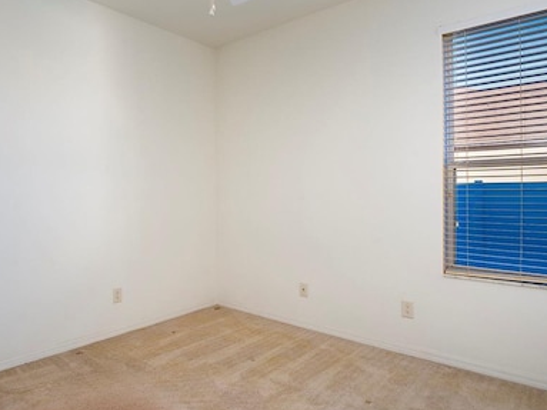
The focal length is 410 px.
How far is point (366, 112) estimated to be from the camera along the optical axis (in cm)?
328

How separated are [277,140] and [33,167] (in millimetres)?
2077

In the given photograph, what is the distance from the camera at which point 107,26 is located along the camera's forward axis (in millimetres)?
3236

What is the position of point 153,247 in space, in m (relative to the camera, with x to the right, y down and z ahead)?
(-1.13, 0.40, 3.70)

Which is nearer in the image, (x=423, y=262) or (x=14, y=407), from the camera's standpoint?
(x=14, y=407)

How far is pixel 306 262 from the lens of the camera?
3.67m

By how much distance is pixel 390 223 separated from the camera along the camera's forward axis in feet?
10.5

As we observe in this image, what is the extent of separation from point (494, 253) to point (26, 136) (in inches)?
130

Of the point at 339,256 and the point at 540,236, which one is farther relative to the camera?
the point at 339,256

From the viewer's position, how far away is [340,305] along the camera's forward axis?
3475mm

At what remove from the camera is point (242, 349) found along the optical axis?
316 cm

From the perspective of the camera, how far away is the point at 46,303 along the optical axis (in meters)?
2.87

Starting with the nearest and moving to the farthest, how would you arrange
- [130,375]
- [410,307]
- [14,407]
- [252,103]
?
[14,407], [130,375], [410,307], [252,103]

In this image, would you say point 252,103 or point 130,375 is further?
point 252,103

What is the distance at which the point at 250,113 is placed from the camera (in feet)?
13.1

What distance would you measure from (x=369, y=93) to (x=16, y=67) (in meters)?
2.60

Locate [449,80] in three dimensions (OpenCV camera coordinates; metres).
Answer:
(1.19, -0.86, 2.97)

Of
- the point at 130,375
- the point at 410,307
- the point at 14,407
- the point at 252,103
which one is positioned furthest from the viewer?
the point at 252,103

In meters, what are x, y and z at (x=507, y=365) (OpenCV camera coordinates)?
(1.45, 1.00, 2.80)

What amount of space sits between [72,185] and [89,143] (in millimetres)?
368

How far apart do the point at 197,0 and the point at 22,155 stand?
1.80m

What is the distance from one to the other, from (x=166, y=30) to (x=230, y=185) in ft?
5.31

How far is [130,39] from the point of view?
342cm
